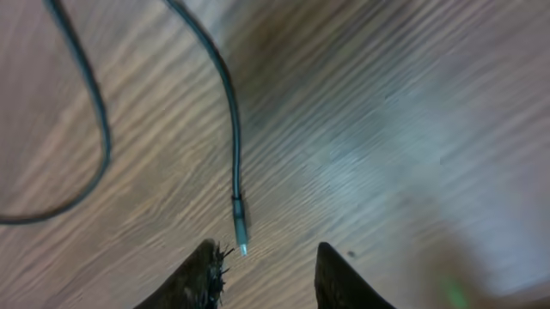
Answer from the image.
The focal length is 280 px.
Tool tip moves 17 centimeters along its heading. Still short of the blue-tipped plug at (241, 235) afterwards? No
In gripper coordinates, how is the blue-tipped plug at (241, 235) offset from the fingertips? 2.2 centimeters to the left / 6.4 centimeters down / 8.4 centimeters forward
